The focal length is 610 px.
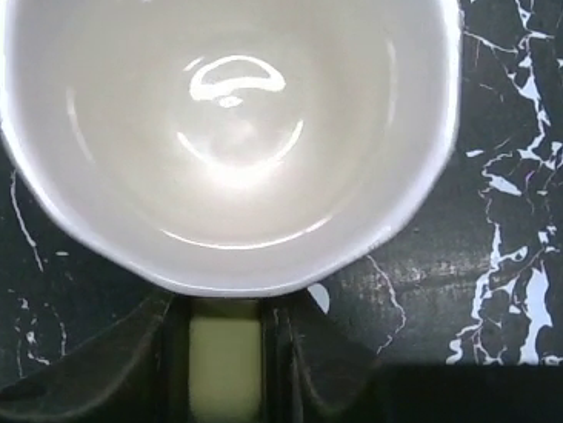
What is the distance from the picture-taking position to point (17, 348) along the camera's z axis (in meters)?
0.236

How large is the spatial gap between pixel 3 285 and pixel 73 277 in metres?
0.028

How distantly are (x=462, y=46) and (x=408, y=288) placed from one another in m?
0.092

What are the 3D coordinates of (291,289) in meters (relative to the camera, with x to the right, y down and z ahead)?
(0.002, 0.016, 0.123)

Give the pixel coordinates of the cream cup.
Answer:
[226, 60]

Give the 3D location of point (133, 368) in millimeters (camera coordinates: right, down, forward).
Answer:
(-20, 21, 82)

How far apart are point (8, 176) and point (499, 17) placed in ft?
0.638

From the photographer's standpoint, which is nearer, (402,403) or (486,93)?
(402,403)

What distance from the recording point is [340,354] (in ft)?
0.293

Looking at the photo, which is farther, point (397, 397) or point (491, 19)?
point (491, 19)

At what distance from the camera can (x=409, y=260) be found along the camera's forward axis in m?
0.232

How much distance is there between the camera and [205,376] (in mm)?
132

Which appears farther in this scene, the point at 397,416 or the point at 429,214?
the point at 429,214

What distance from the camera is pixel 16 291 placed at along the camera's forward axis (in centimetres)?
23.4

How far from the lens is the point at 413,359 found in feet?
0.773

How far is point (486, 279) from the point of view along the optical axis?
0.763ft

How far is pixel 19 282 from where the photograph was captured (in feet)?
0.767

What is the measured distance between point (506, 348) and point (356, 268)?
0.066 m
